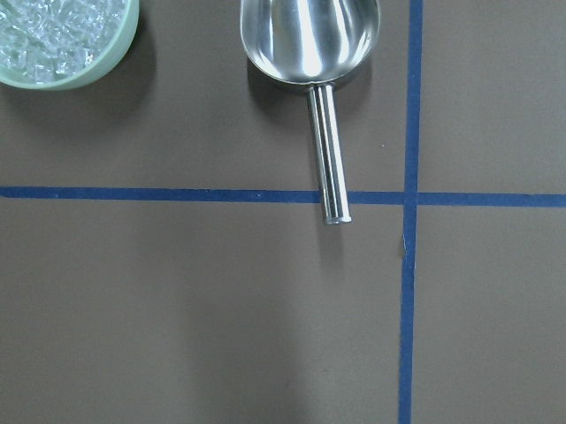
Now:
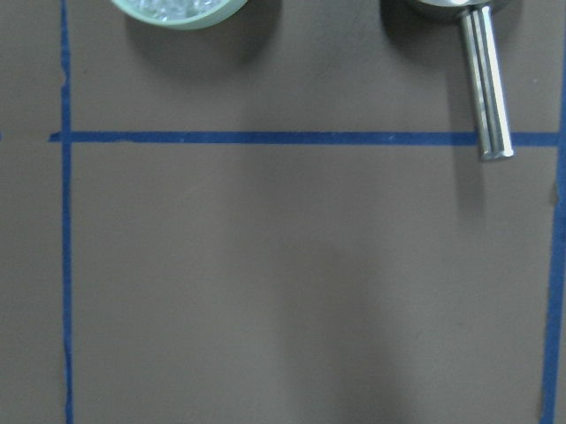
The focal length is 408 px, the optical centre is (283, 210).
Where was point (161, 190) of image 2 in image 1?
[34, 245]
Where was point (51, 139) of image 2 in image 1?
out of view
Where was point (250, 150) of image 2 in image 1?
[126, 205]
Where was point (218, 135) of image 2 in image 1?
[93, 190]
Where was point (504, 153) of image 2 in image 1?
[343, 219]
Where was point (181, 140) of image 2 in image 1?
[55, 195]
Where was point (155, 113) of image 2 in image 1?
[27, 167]
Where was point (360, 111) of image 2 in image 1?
[230, 170]
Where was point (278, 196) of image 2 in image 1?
[153, 250]
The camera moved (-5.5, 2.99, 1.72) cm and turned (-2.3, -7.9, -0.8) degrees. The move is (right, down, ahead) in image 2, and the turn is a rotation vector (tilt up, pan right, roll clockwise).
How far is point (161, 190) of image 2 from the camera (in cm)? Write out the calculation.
In image 1: (34, 245)
Lens distortion: small
Without the rotation = (34, 245) rotated by (2.3, 7.9, 0.8) degrees = (106, 224)
Disparity in x = 106 - 161 = -55 px
Pixels from centre = 106 - 283 = -177 px
Depth = (focal length * move right - pixels from centre * move ahead) / disparity = (408 * (-5.5) - (-177) * 1.72) / (-55) = (-2244 - (-304.44)) / (-55) = -1939.56 / (-55) = 35.3 cm
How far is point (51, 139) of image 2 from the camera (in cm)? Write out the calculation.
In image 1: out of view, so can't triangulate
Depth by eye: about 37.0 cm
